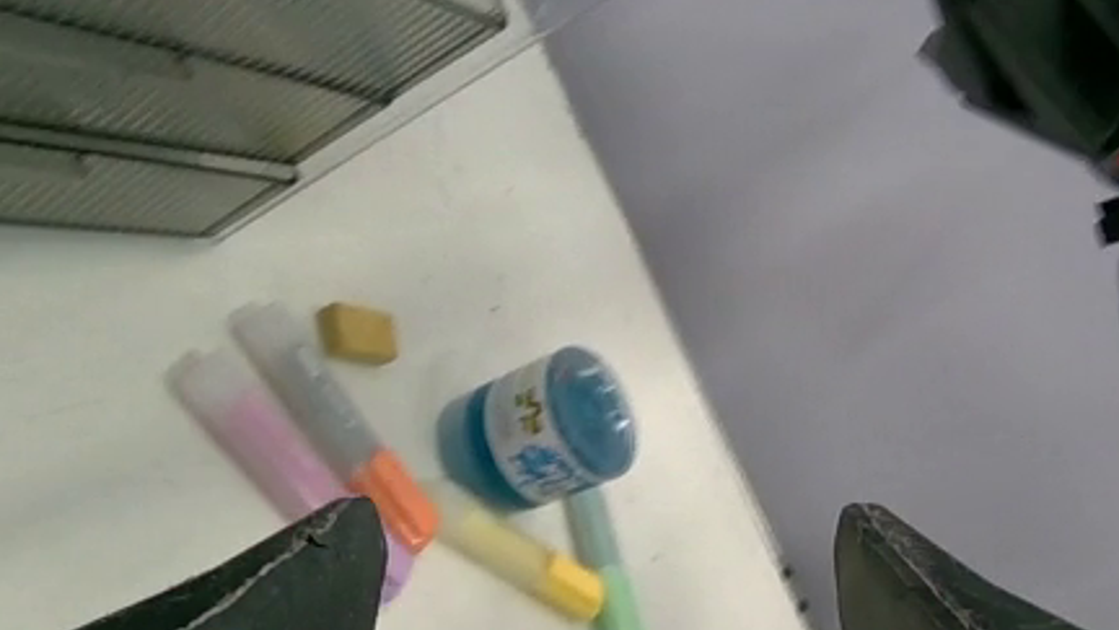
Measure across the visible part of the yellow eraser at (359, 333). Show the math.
Physical span ≈ 3.3 cm
Edges: (320, 327), (394, 340)
Span in the image = √((394 - 320)² + (340 - 327)²) = 75 px
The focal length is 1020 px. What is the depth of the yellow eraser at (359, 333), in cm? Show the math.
Distance = focal length × physical span / span in the image = 1020 × 3.3 / 75 = 44.9 cm
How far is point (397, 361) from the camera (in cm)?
47.0
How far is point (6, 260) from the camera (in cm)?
32.6
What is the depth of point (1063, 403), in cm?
70.6
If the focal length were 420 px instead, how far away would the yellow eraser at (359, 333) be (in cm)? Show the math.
Distance = focal length × physical span / span in the image = 420 × 3.3 / 75 = 18.5 cm
